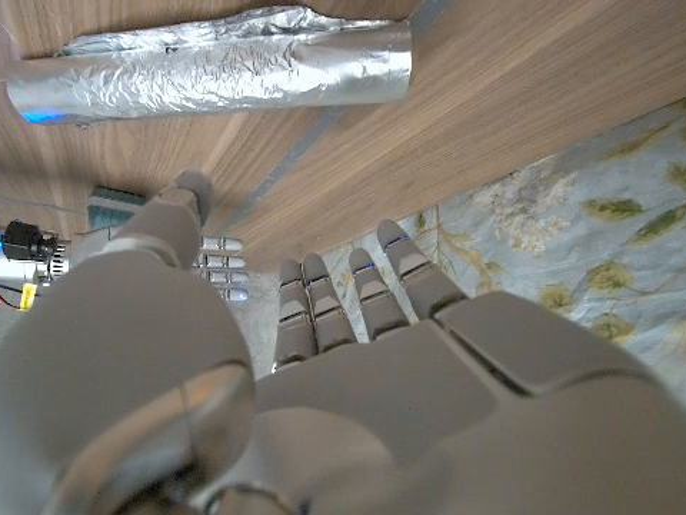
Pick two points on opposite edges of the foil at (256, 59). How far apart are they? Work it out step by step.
Actual size ≈ 29.9 cm
Edge pixels: (7, 76), (410, 49)
Apparent size = sqrt((410 - 7)^2 + (76 - 49)^2) = 404 px
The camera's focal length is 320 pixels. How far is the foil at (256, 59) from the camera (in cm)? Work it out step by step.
Distance = focal length * actual size / apparent size = 320 * 29.9 / 404 = 23.7 cm
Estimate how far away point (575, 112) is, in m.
0.31
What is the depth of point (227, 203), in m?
0.50
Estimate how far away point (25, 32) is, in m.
0.23
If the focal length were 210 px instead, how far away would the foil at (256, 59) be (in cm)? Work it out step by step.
Distance = focal length * actual size / apparent size = 210 * 29.9 / 404 = 15.5 cm
